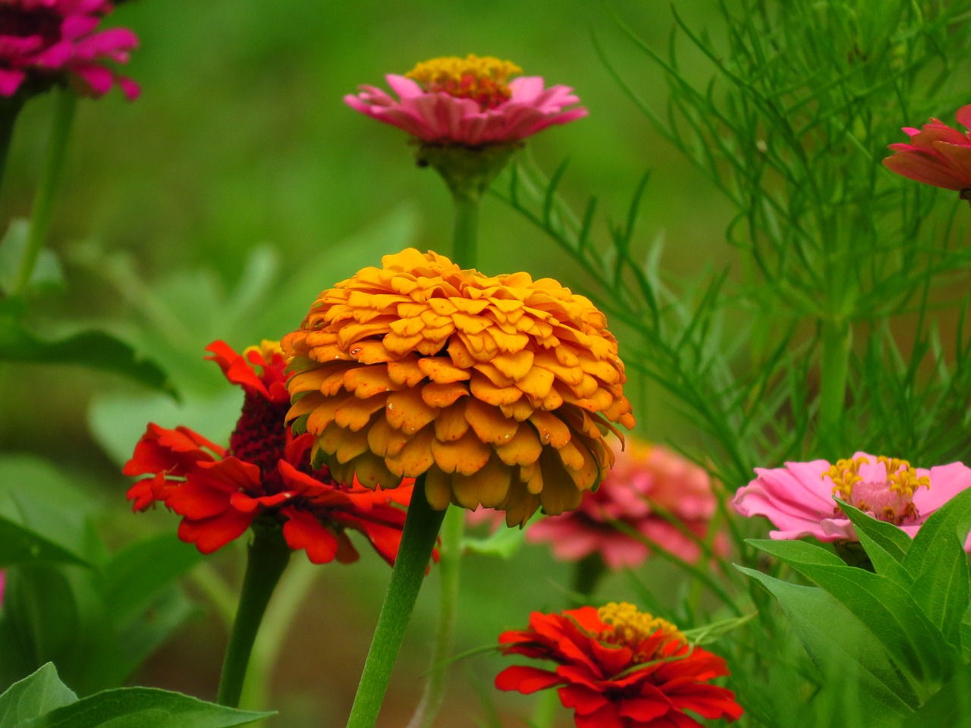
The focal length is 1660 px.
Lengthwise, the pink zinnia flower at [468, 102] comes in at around 2.4 inches.
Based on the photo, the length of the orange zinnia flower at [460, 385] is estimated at 2.8 inches.
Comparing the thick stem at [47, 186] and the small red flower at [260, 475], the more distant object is the thick stem.
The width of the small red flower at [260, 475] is 2.4 inches.
